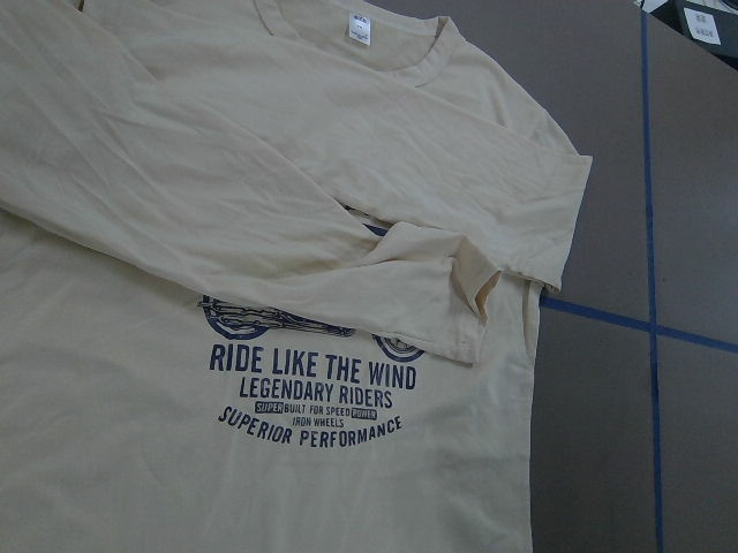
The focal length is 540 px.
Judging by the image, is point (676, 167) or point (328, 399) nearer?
point (328, 399)

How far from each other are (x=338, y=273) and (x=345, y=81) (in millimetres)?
158

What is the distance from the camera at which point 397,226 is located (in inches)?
16.41

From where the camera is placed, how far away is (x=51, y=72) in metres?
0.322

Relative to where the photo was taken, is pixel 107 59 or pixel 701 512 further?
pixel 701 512

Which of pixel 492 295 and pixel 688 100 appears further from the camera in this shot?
pixel 688 100

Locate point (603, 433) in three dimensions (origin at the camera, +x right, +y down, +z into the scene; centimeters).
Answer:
(21.5, 14.2, 49.2)

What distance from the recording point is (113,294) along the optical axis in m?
0.317

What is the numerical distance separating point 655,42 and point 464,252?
1.460 ft

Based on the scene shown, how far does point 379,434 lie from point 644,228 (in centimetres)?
38.6

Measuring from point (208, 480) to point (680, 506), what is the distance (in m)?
0.464

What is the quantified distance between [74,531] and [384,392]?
0.675ft

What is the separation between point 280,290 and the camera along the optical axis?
361mm

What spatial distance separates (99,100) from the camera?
332 mm

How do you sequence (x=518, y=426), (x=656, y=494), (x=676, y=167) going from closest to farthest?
(x=518, y=426)
(x=656, y=494)
(x=676, y=167)

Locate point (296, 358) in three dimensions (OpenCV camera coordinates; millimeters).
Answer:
(-50, 54, 365)

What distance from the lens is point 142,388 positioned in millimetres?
315

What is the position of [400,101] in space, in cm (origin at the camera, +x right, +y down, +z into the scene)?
(2.6, -14.8, 44.7)

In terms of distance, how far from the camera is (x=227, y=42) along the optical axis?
1.253ft

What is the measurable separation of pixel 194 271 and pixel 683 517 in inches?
20.37

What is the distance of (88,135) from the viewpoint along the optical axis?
1.067ft

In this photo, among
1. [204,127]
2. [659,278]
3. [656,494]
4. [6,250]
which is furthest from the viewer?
[659,278]

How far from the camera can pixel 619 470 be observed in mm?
494
